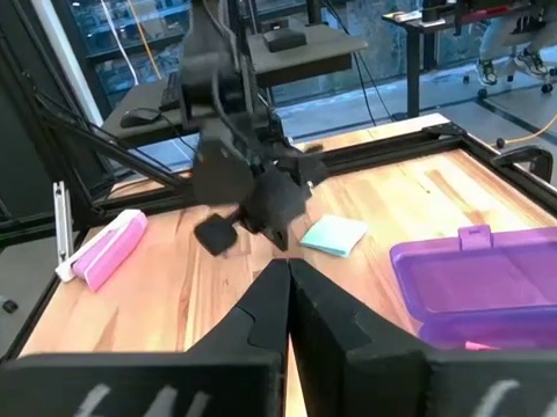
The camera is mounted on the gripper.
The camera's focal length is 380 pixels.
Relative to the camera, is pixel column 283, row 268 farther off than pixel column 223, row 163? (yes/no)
no
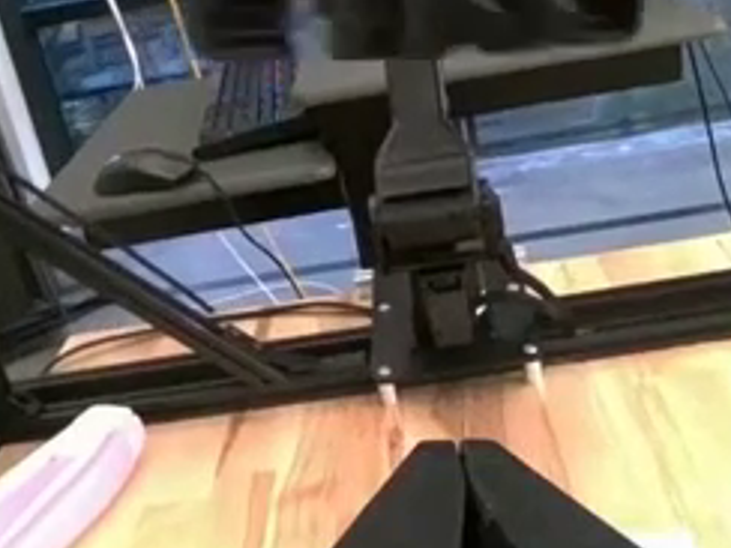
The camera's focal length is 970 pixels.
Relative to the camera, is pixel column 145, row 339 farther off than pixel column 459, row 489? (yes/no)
yes
